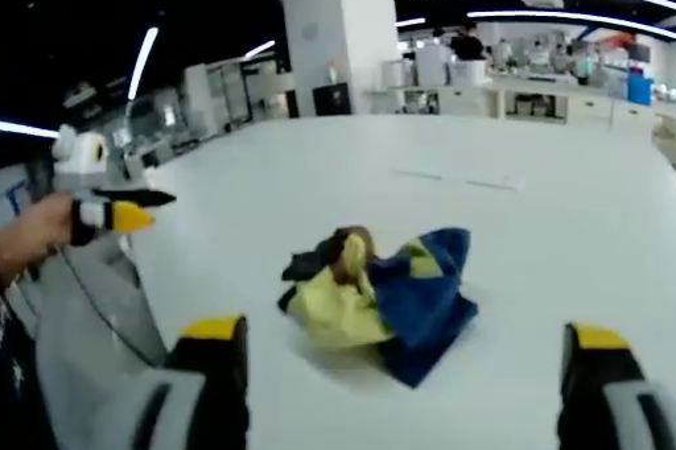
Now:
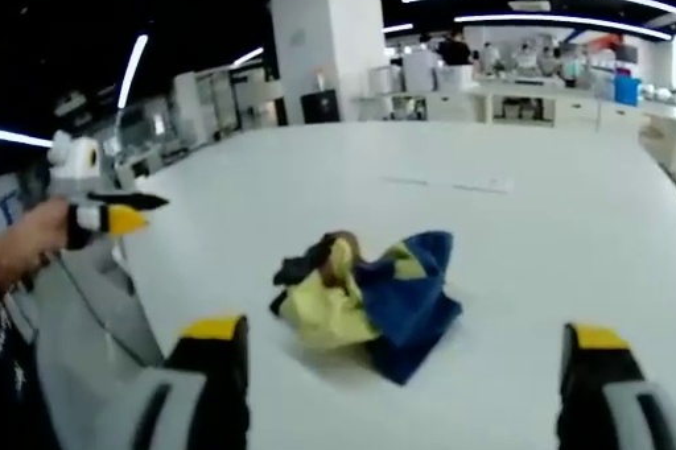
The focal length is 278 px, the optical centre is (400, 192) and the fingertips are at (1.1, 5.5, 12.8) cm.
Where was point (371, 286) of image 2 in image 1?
[385, 284]
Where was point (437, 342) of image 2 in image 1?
[451, 344]
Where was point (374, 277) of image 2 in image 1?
[388, 275]
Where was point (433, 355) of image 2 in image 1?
[447, 357]
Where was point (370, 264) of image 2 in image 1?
[384, 261]
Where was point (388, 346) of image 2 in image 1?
[401, 347]
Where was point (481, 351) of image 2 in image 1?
[494, 353]
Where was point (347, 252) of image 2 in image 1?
[361, 248]
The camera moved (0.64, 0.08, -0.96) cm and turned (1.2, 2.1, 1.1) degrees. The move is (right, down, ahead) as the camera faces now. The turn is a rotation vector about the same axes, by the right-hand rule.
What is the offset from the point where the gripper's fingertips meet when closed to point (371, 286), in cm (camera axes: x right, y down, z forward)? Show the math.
In image 1: (385, 284)
Lens distortion: small
Corrected for the turn = (385, 284) rotated by (-1.2, -2.1, -1.1) degrees = (376, 291)
Shift in x = 376 − 371 = 5 px, too small to triangulate
Estimated depth ≈ 25.3 cm
Right of the camera ≈ -2.7 cm
Down from the camera ≈ 9.0 cm
From the fingertips = (right, down, depth) − fingertips = (-2.7, 9.0, 25.3) − (1.1, 5.5, 12.8) = (-3.8, 3.5, 12.5) cm
Between the fingers? no
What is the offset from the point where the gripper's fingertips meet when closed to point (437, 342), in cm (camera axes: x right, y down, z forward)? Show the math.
In image 1: (451, 344)
Lens distortion: too large to triangulate
Estimated depth ≈ 23.8 cm
Right of the camera ≈ 3.6 cm
Down from the camera ≈ 14.4 cm
From the fingertips = (right, down, depth) − fingertips = (3.6, 14.4, 23.8) − (1.1, 5.5, 12.8) = (2.5, 8.9, 11.0) cm
Between the fingers? no
